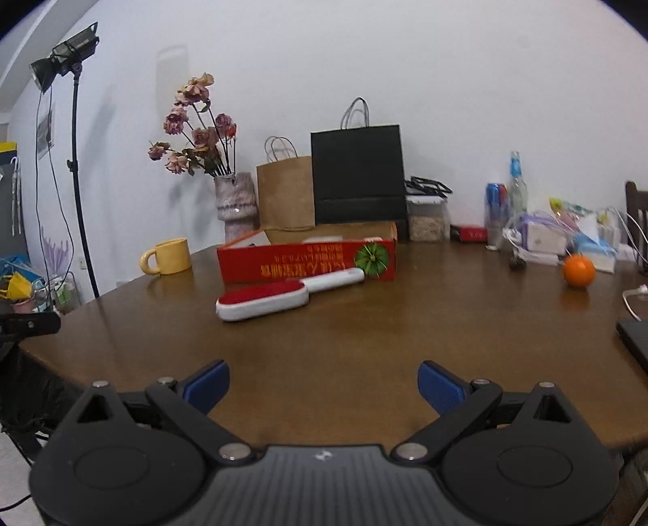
(1) Depth difference? the yellow mug at x=168, y=256 vs. pixel x=448, y=415.
Solution: 61.0 centimeters
(2) How far are the brown table at x=365, y=336 and the yellow mug at x=168, y=256 from each other?
Solution: 57.6 centimeters
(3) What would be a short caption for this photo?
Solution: Robot gripper facing a cluttered table
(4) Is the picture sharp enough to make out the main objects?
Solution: Yes, the main objects are reasonably sharp and easy to make out.
(5) Which of the two, pixel x=472, y=203 or the red cardboard box at x=308, y=261, is further from the camera?
Solution: Pixel x=472, y=203
(6) Give me the range from the camera to the orange at x=579, y=271.
Solution: 36.9 centimeters
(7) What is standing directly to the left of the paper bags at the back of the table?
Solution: A vase of flowers
